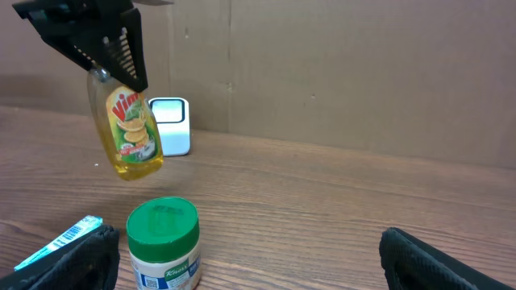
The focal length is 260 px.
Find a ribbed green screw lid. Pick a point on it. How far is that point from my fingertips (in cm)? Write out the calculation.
Where the fingertips would meet: pixel (255, 239), depth: about 9.5 cm
Ribbed green screw lid: pixel (164, 220), depth: about 24.7 cm
Forward = object depth - fingertip depth = 24.7 - 9.5 = 15.2 cm
Right of the fingertips: about -8.6 cm
Down from the fingertips: about 3.7 cm
Total distance = sqrt(forward^2 + right^2 + down^2) = sqrt(15.2^2 + (-8.6)^2 + 3.7^2) = 17.9 cm
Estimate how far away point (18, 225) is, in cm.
34.0
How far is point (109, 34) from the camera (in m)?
0.23
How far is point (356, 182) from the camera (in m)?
0.49
